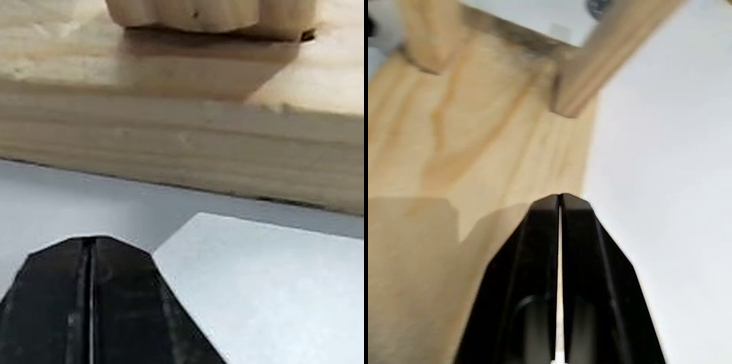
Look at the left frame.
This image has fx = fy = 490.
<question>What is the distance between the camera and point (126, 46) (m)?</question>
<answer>0.106</answer>
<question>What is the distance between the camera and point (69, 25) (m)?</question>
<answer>0.110</answer>
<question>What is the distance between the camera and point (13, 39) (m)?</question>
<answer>0.108</answer>
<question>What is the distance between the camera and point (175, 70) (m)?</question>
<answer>0.102</answer>
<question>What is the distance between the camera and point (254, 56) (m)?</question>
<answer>0.104</answer>
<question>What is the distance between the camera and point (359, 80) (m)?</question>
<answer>0.100</answer>
